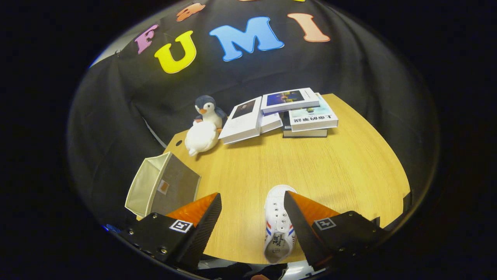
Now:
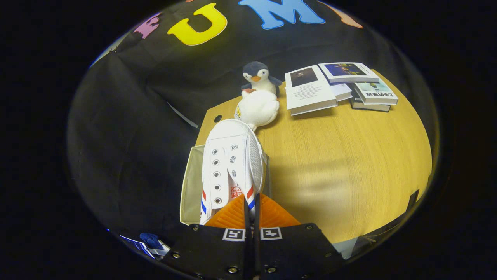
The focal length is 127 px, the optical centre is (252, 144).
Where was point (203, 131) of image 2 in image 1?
[166, 151]
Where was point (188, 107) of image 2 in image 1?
[160, 128]
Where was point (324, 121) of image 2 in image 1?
[251, 150]
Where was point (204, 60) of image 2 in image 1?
[176, 88]
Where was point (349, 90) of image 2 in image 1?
[278, 119]
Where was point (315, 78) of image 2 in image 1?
[251, 110]
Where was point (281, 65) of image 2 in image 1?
[237, 98]
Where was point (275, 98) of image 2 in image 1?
[215, 129]
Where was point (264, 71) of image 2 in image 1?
[209, 105]
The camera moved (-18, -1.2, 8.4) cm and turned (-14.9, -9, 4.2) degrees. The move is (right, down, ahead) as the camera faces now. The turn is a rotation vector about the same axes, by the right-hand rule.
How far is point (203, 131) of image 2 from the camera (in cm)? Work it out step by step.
Same point in image 1: (166, 151)
Lens distortion: too large to triangulate
Estimated depth: about 75.1 cm
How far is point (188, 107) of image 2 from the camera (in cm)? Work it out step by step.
Same point in image 1: (160, 128)
Lens distortion: too large to triangulate
Estimated depth: about 93.7 cm
